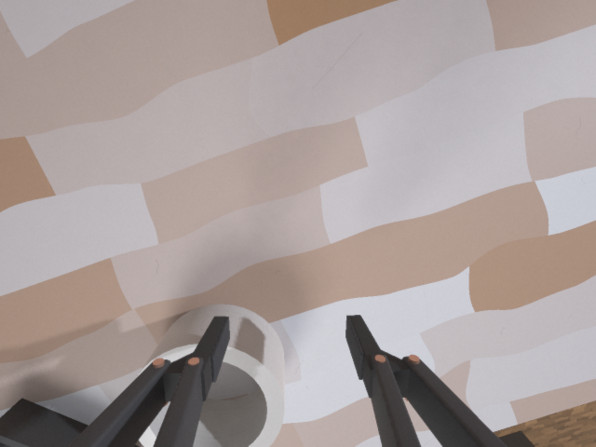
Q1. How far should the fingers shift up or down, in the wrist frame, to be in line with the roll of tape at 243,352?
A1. Down: 1.9 centimetres.

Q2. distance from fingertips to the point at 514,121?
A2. 20.5 centimetres.

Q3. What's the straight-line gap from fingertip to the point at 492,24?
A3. 22.9 centimetres.

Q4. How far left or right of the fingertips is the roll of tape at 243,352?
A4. Left: 2.7 centimetres.

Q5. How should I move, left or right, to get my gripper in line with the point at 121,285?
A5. Left.

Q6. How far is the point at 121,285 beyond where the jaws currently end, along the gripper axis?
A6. 5.0 centimetres.

